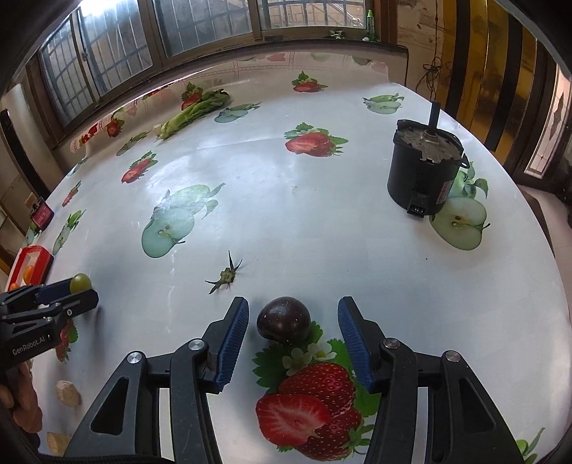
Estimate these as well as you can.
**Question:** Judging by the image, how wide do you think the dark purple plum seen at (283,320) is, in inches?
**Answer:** 1.1 in

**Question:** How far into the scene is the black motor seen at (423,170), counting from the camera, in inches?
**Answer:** 5.0 in

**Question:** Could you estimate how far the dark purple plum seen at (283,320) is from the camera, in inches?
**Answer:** 4.1 in

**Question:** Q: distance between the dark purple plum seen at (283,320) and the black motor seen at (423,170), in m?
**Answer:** 0.134 m

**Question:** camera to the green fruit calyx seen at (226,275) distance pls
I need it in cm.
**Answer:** 14.7 cm

